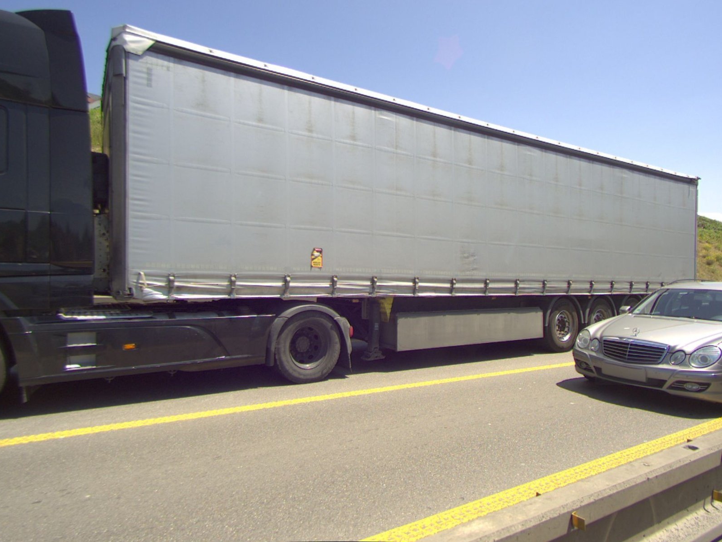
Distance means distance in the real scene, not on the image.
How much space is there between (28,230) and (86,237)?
0.50 meters

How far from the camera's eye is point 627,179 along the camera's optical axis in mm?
10376

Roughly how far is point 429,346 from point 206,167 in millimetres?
5403

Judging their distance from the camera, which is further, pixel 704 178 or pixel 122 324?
pixel 704 178

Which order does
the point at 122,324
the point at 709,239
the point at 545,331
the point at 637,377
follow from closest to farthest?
the point at 122,324
the point at 637,377
the point at 545,331
the point at 709,239

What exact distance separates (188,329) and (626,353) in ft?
18.5

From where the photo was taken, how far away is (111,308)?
4691 millimetres

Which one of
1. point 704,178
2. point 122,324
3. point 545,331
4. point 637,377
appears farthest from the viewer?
point 704,178

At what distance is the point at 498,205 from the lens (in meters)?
7.99

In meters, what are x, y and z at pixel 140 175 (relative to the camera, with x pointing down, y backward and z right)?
(-0.99, -4.74, -2.39)

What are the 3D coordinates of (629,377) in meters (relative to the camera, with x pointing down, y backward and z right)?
(1.47, -6.48, 3.83)

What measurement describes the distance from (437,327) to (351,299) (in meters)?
2.08

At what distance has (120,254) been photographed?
4684 mm

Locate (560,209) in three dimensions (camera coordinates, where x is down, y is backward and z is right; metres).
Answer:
(-1.16, -8.95, 3.93)

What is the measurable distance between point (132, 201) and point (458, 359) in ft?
18.0

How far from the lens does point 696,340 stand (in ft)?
18.4

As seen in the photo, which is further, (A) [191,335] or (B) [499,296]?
(B) [499,296]

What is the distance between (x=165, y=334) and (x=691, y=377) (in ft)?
20.9

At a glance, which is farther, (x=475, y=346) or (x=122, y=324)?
(x=475, y=346)

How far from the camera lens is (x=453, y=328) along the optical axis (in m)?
7.53

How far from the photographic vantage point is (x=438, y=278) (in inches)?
285

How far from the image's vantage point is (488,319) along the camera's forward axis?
7.93 meters

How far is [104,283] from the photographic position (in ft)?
15.3
